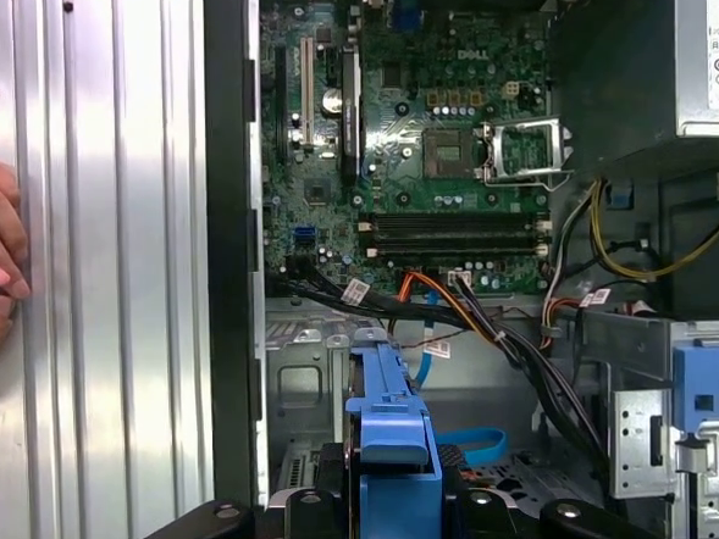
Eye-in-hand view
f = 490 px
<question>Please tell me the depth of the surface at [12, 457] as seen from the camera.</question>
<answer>Its depth is about 0.400 meters.</answer>
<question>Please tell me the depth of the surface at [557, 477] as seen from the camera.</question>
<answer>Its depth is about 0.393 meters.</answer>
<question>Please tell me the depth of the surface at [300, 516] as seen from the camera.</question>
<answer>Its depth is about 0.102 meters.</answer>
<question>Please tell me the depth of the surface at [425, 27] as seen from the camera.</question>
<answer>Its depth is about 0.412 meters.</answer>
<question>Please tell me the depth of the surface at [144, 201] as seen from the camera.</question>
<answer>Its depth is about 0.411 meters.</answer>
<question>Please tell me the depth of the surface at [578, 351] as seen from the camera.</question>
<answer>Its depth is about 0.347 meters.</answer>
